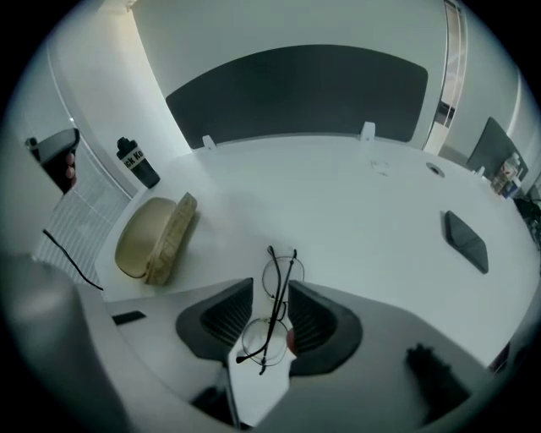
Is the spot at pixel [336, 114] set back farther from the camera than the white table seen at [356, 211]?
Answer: yes
